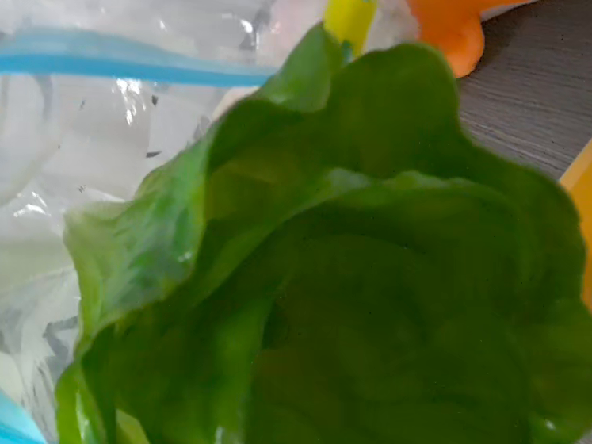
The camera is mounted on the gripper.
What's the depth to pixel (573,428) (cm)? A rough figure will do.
12 centimetres
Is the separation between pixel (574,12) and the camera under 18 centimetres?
Nope
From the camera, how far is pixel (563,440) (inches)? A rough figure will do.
5 inches
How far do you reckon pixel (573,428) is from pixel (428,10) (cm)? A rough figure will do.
35 centimetres
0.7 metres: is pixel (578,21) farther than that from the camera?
Nope
